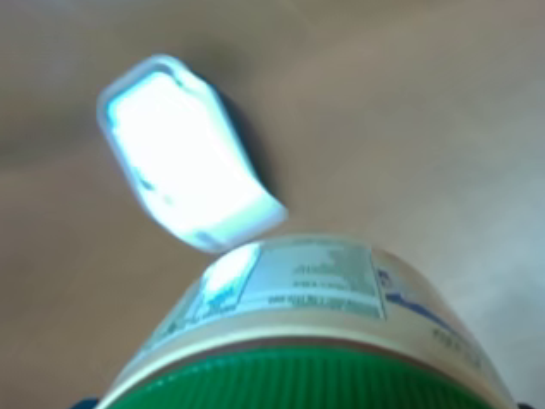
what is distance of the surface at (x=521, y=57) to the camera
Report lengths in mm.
417 millimetres
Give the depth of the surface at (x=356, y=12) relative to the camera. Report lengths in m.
0.474 metres
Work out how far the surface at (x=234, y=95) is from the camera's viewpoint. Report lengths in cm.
54.5 centimetres
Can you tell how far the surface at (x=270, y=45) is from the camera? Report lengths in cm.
51.3 centimetres
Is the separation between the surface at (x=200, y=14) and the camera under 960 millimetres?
yes
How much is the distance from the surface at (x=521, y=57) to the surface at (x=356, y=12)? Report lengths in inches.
5.6 inches
